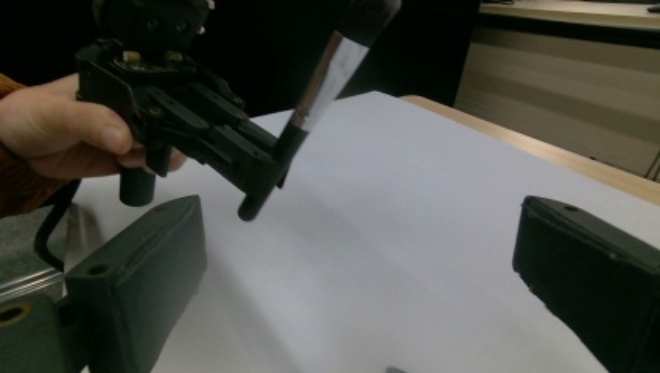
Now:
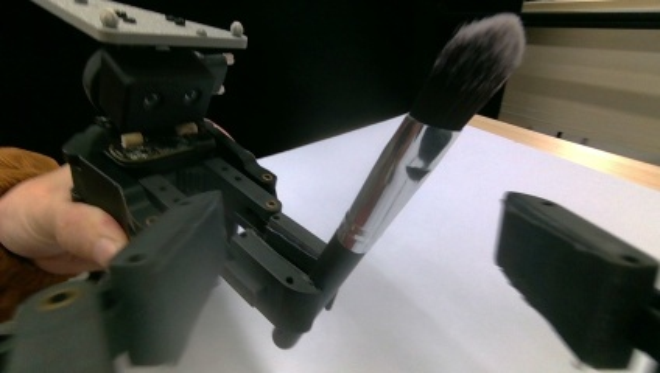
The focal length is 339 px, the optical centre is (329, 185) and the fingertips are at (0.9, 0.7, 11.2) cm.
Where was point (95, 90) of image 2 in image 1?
[104, 14]
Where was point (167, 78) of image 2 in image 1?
[166, 8]
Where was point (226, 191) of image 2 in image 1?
[206, 105]
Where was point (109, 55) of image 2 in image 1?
out of view
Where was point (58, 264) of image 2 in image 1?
[47, 167]
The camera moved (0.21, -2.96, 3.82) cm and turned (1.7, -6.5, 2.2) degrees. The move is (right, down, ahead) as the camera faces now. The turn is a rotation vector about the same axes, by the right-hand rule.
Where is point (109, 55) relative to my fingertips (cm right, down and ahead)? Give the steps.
Match in image 1: out of view, so can't triangulate
Depth ≈ 13.4 cm
Right of the camera = (x − centre x) × depth / focal length = (109 − 329) × 13.4 / 339 = -8.7 cm
Down from the camera = (y − centre y) × depth / focal length = (55 − 185) × 13.4 / 339 = -5.1 cm
From the fingertips = (right, down, depth) − fingertips = (-8.7, -5.1, 13.4) − (0.9, 0.7, 11.2) = (-9.6, -5.8, 2.2) cm
Would closing now pinch that exact spot? no
